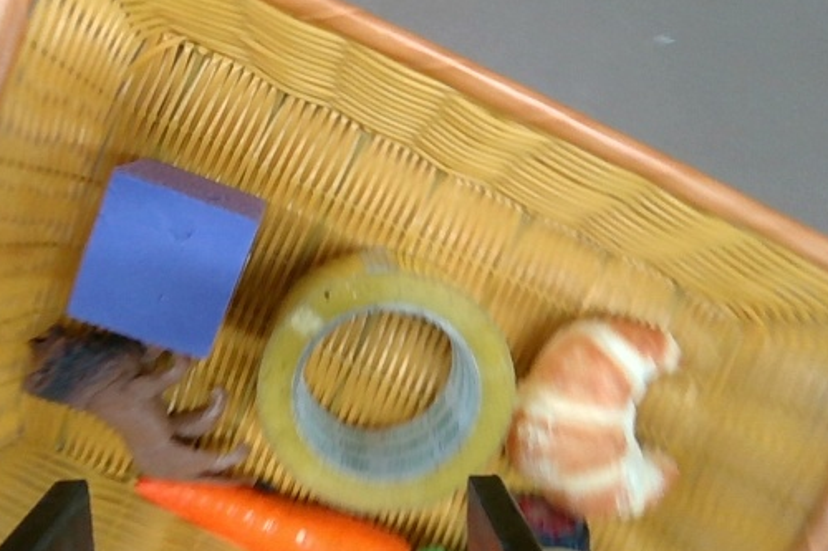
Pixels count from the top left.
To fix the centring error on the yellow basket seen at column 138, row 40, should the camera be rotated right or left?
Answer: left
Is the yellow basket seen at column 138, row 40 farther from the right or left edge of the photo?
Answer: right
